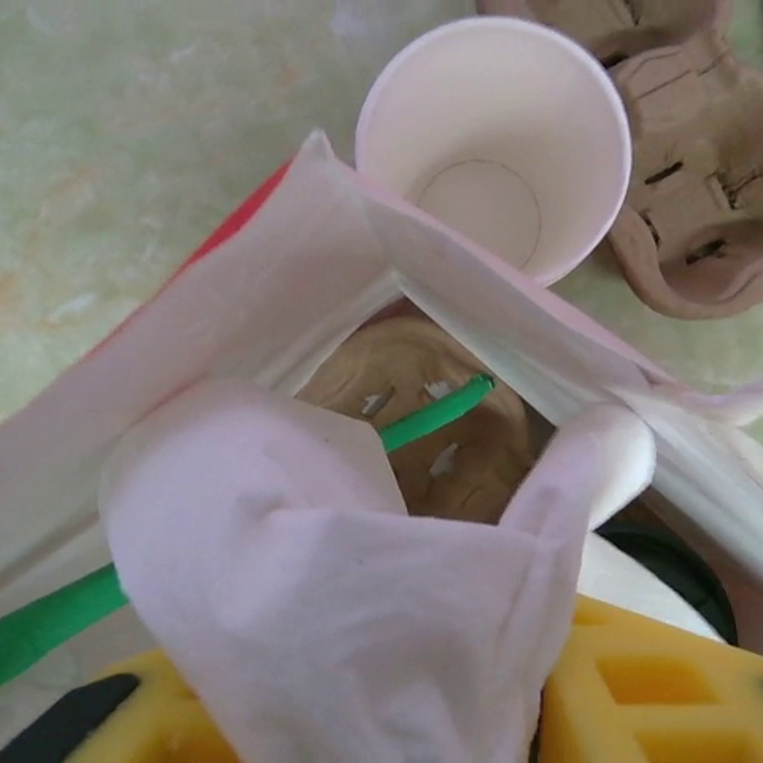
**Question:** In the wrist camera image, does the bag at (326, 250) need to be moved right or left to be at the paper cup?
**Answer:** Right.

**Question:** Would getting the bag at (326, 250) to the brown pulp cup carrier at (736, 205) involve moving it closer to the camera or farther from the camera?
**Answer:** Farther.

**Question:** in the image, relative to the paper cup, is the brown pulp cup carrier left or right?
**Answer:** Right.

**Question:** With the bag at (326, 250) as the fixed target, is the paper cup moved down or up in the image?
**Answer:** Down.

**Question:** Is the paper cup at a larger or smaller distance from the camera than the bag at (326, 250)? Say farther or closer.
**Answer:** Farther.

